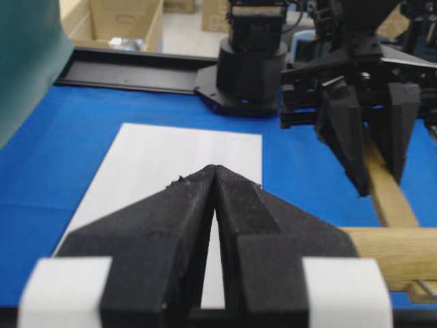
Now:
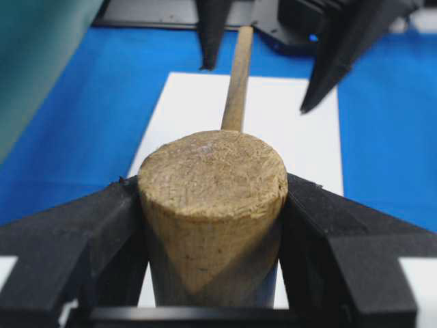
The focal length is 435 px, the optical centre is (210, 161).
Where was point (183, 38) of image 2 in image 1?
[135, 97]
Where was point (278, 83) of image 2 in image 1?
[214, 135]
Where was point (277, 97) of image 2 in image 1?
[213, 145]
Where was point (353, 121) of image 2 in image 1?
[273, 164]
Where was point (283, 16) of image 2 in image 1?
[220, 84]
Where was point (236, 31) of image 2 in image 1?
[180, 94]
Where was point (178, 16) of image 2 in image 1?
[132, 80]
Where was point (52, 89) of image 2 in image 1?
[16, 133]
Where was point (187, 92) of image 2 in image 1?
[137, 139]
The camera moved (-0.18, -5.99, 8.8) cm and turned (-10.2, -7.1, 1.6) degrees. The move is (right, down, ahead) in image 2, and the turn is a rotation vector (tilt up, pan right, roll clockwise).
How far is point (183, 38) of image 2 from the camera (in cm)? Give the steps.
Same point in image 1: (135, 97)
Lens distortion: small
With the camera's turn undone = (135, 97) rotated by (10.2, 7.1, -1.6) degrees = (185, 18)
Parallax in y = 18 - 38 = -20 px
Pixels from centre = 18 - 161 = -143 px
Depth = (focal length * move down - pixels from centre * move ahead) / parallax = (435 * (-5.99) - (-143) * 8.8) / (-20) = (-2605.65 - (-1258.4)) / (-20) = -1347.25 / (-20) = 67.4 cm
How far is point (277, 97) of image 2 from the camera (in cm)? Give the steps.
Same point in image 1: (213, 145)
Lens distortion: small
With the camera's turn undone = (213, 145) rotated by (10.2, 7.1, -1.6) degrees = (266, 65)
Parallax in y = 65 - 97 = -32 px
Pixels from centre = 65 - 161 = -96 px
Depth = (focal length * move down - pixels from centre * move ahead) / parallax = (435 * (-5.99) - (-96) * 8.8) / (-32) = (-2605.65 - (-844.8)) / (-32) = -1760.85 / (-32) = 55.0 cm
